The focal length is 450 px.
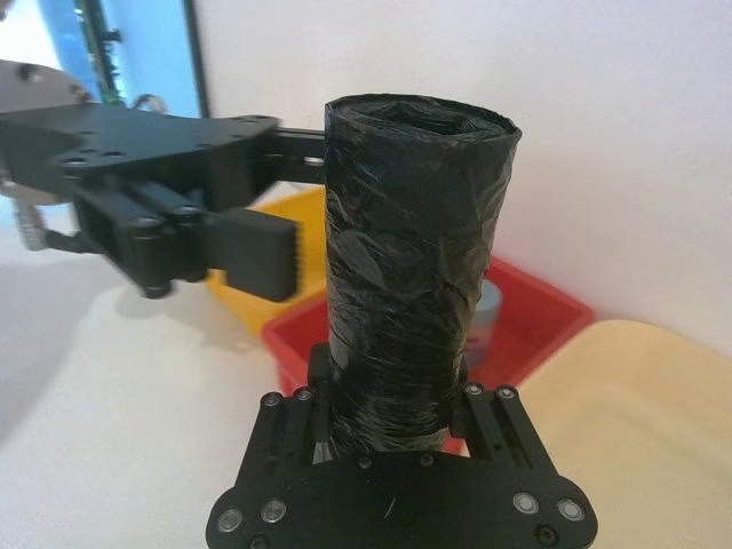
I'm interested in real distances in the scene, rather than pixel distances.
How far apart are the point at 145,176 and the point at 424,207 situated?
8.6 cm

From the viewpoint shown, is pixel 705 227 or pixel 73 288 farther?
pixel 73 288

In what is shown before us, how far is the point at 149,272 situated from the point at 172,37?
105.3cm

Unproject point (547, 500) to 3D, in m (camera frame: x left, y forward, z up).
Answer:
(-0.041, 0.103, -0.052)

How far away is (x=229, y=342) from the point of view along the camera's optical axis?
43.6cm

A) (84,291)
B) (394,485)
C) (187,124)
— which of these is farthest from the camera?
(84,291)

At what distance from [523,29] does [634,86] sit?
10.5 cm

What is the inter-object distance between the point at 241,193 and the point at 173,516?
26.1 centimetres

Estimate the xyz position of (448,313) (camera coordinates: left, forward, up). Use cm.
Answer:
(-2.1, 11.9, -1.1)

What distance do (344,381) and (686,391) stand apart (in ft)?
1.143

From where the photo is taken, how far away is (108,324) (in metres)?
0.452

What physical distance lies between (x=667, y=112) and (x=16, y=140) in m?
0.382

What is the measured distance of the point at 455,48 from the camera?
0.430 meters

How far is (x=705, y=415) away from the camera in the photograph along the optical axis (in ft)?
1.164

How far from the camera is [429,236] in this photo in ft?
0.335

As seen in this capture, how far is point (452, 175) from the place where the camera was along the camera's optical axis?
0.093 meters

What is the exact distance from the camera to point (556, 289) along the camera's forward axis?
417 millimetres

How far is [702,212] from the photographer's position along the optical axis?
324 millimetres

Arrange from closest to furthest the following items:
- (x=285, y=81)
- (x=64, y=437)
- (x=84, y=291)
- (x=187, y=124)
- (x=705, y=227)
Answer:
(x=187, y=124) → (x=705, y=227) → (x=64, y=437) → (x=84, y=291) → (x=285, y=81)

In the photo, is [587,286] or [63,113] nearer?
[63,113]

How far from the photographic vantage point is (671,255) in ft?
1.149

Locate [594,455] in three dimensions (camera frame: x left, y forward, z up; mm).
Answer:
(-178, 351, -143)

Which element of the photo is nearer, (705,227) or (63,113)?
(63,113)
